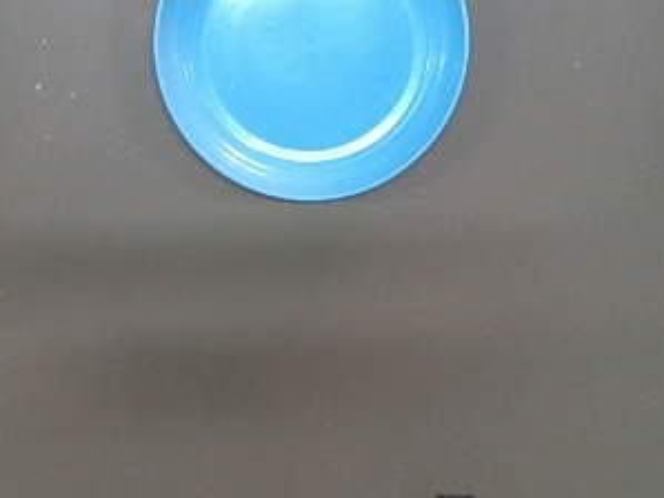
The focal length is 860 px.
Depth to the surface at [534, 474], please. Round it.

Approximately 65 cm

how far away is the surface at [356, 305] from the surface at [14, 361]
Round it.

Approximately 24 cm

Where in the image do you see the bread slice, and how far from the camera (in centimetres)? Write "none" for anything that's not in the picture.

none

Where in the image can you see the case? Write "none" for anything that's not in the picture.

none

